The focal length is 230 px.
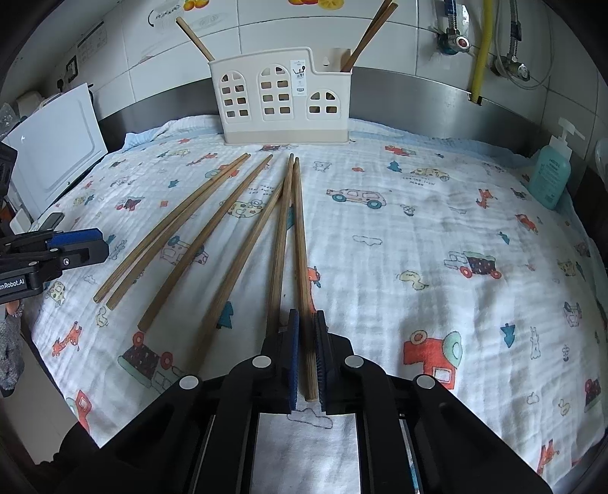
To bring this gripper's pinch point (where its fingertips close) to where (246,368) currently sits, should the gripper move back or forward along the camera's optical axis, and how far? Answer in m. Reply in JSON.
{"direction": "back", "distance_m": 0.061}

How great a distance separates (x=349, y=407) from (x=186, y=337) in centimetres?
10.4

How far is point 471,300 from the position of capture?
0.415ft

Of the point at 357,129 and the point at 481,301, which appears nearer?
the point at 481,301

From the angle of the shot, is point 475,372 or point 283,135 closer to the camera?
point 475,372

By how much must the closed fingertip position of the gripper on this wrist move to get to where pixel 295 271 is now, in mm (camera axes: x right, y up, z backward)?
(-6, 28, -24)

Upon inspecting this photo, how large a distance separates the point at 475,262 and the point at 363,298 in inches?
4.04

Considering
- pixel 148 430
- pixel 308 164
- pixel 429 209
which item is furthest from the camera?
pixel 308 164

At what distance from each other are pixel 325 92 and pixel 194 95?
31.8 cm

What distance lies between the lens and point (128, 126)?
42.6 centimetres

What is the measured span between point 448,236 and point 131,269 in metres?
0.272

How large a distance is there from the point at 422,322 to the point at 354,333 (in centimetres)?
4.2

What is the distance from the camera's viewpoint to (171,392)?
5.3 centimetres

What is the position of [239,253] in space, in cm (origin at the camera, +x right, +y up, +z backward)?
(-4.5, 0.4, -16.2)

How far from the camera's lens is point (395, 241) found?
0.169 metres

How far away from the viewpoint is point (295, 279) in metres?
0.150

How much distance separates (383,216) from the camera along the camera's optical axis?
18.9 cm

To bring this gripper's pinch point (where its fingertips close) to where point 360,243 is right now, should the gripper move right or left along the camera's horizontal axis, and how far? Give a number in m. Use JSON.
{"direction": "right", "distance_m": 0.041}

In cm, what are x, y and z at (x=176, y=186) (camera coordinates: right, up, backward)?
(-15.4, 8.9, -24.6)

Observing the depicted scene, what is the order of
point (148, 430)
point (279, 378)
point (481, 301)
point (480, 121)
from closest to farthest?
point (148, 430), point (279, 378), point (481, 301), point (480, 121)

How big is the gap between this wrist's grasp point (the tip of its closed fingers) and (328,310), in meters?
0.016

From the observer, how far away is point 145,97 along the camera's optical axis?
15.09 inches

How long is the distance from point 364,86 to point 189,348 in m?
0.440

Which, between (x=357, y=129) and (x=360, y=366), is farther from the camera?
(x=357, y=129)

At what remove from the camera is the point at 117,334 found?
121 millimetres

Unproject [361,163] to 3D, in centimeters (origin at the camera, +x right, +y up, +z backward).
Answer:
(6.9, 11.2, -25.5)

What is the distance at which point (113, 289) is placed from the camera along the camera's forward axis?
14.7 cm
